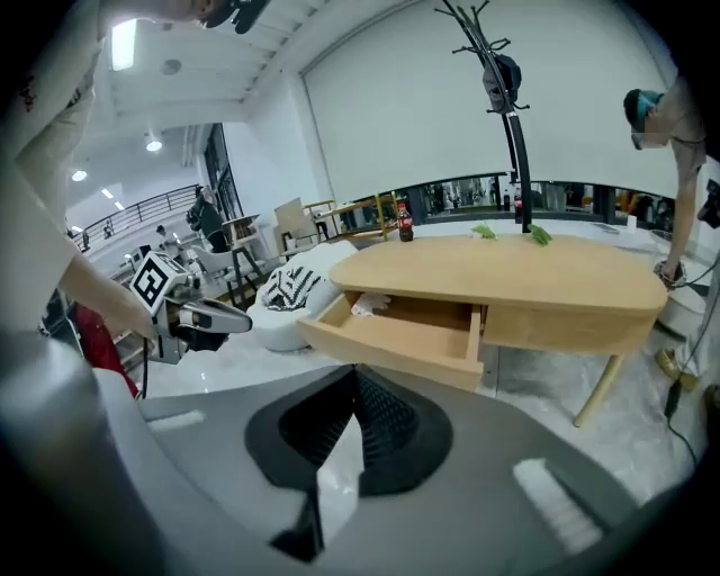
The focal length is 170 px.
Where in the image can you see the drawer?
(404, 333)

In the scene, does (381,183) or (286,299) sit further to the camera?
(381,183)

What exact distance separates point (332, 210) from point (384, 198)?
1.300 feet

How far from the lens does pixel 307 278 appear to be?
1.01 metres

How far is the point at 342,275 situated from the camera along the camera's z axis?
0.51m

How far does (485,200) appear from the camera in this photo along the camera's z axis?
1713 millimetres

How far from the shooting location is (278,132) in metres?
1.59

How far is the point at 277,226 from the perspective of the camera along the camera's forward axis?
2.41 metres

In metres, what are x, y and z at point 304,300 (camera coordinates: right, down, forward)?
(-0.282, 0.109, 0.908)

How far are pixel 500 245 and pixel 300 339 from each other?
908 mm

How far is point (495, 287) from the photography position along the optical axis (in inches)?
10.03

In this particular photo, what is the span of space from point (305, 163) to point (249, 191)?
5.695ft

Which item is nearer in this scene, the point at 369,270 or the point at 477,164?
the point at 369,270

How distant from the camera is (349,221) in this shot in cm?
204.5

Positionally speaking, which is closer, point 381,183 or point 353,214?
point 381,183

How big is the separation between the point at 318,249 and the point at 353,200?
0.75 meters

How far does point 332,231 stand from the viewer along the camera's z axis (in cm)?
165.0

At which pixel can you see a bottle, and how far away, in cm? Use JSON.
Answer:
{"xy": [404, 225], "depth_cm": 66.7}

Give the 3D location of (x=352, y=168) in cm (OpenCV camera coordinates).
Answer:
(-3.0, -113.6, 153.2)
